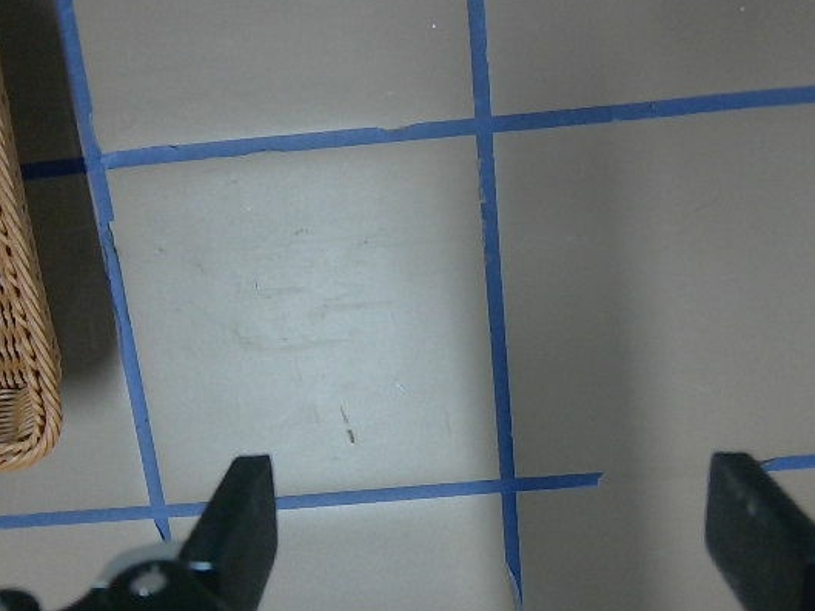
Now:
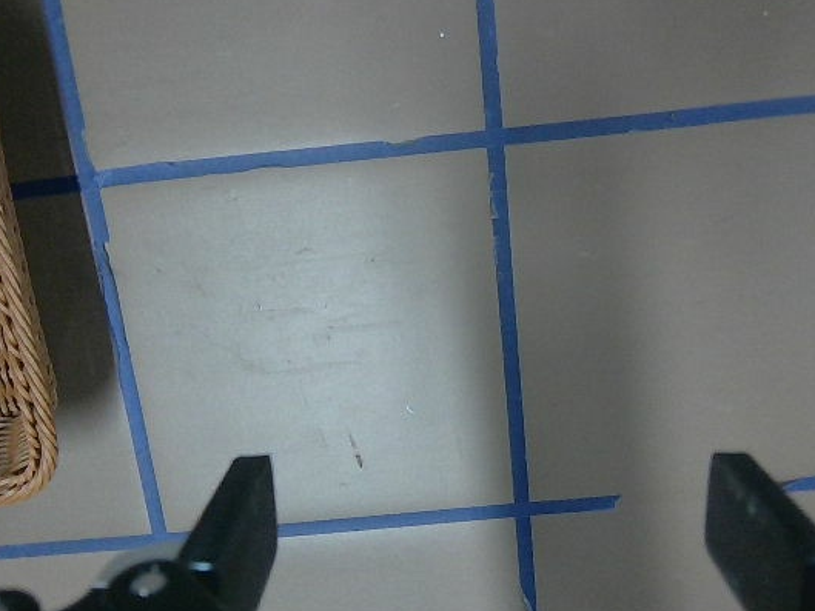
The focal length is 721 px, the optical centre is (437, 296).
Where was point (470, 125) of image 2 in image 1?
[460, 113]
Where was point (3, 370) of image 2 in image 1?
[10, 343]
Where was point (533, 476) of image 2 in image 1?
[519, 452]
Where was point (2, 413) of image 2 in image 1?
[8, 385]
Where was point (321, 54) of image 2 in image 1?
[318, 43]
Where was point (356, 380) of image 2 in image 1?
[349, 358]
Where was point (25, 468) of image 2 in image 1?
[30, 435]
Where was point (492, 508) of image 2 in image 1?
[479, 484]
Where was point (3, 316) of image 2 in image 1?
[12, 288]
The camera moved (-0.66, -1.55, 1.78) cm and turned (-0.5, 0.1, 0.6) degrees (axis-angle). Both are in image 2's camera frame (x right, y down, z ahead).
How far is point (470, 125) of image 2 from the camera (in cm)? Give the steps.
In image 1: (460, 113)
Lens distortion: small
Without the rotation = (460, 113) rotated by (0.5, -0.1, -0.6) degrees = (457, 106)
Parallax in y = 106 − 125 = -19 px
Pixels from centre = 106 − 296 = -190 px
Depth = (focal length × move down − pixels from centre × move ahead) / parallax = (721 × (-1.55) − (-190) × 1.78) / (-19) = (-1117.55 − (-338.2)) / (-19) = -779.35 / (-19) = 41.0 cm
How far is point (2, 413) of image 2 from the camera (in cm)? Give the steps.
In image 1: (8, 385)
Lens distortion: small
Without the rotation = (8, 385) rotated by (0.5, -0.1, -0.6) degrees = (8, 383)
Parallax in y = 383 − 413 = -30 px
Pixels from centre = 383 − 296 = 87 px
Depth = (focal length × move down − pixels from centre × move ahead) / parallax = (721 × (-1.55) − 87 × 1.78) / (-30) = (-1117.55 − 154.86) / (-30) = -1272.41 / (-30) = 42.4 cm
